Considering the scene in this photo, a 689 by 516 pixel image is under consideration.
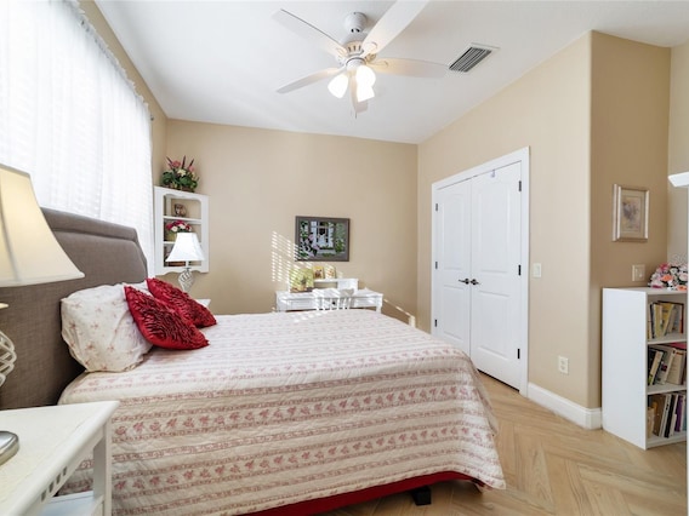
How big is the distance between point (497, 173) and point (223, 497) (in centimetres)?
316

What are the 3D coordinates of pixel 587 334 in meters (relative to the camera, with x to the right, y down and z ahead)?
(1.70, 0.54, 2.18)

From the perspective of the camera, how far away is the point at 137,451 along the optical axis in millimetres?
1000

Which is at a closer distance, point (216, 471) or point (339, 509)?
point (216, 471)

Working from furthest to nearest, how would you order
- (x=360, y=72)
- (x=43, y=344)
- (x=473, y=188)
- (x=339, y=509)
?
(x=473, y=188)
(x=360, y=72)
(x=339, y=509)
(x=43, y=344)

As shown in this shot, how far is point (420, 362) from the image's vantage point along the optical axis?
1.38m

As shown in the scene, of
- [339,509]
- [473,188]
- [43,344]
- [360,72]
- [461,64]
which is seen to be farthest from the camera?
[473,188]

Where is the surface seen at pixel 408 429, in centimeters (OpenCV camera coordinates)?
(28, 78, 135)

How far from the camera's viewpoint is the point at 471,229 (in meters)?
3.26

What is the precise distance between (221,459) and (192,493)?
0.15 m

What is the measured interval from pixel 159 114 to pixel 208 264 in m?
1.69

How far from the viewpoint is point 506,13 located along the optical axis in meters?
1.95

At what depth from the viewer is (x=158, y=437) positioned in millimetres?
1022

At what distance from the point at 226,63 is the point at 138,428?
2.60 meters

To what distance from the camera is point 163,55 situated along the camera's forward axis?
2231 mm

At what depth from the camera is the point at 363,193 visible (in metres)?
3.99

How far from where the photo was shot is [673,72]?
240 centimetres

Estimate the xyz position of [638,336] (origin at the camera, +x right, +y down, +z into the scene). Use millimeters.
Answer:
(1859, 497, 1988)

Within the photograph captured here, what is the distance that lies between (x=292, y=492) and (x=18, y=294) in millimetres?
1231

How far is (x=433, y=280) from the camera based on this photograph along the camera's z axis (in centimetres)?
388

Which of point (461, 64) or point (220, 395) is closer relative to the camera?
point (220, 395)

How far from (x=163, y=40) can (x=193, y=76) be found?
436 millimetres

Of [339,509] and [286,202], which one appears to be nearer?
[339,509]
